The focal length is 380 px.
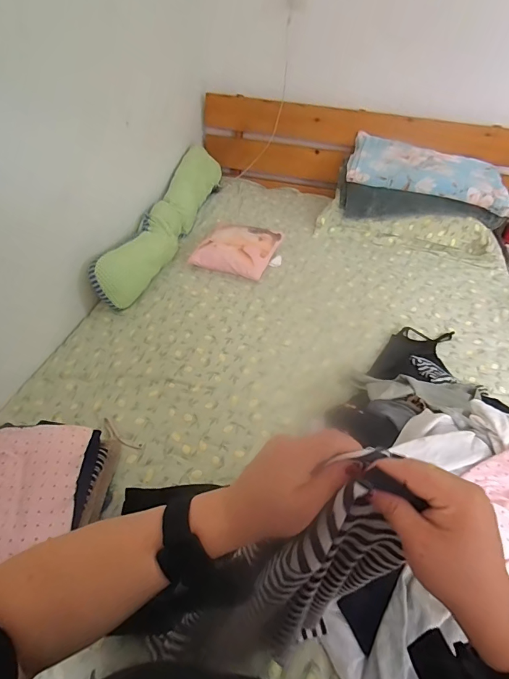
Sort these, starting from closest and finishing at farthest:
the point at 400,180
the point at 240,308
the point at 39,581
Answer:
1. the point at 39,581
2. the point at 240,308
3. the point at 400,180

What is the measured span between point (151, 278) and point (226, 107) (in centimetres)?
96.1

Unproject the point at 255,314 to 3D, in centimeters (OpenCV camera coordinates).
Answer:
(0.3, -8.7, 133.6)

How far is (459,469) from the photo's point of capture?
0.755 meters

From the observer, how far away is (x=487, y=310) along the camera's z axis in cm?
138.0

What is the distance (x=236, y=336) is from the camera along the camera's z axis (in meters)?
1.243

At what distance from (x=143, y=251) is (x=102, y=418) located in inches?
25.07

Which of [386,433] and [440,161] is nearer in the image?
[386,433]

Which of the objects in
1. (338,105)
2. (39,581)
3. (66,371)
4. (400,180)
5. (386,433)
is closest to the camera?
(39,581)

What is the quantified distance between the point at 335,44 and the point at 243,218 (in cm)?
77.7

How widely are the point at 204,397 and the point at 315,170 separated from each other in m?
1.362

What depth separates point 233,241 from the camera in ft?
4.796

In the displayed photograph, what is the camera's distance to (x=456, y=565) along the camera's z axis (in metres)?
0.252

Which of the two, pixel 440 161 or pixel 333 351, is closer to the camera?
pixel 333 351

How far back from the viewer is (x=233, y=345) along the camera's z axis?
1.214 metres

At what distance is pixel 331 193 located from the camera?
6.394 ft

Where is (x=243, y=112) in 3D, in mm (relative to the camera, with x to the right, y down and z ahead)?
(-50, -1046, 1780)

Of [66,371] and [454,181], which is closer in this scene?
[66,371]

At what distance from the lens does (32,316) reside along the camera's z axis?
1231 mm

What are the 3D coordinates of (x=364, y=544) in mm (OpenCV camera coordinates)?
(96, 181, 336)

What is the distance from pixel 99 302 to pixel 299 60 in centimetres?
127.4

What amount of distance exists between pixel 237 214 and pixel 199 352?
86.8 centimetres

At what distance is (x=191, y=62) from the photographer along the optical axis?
1870 mm
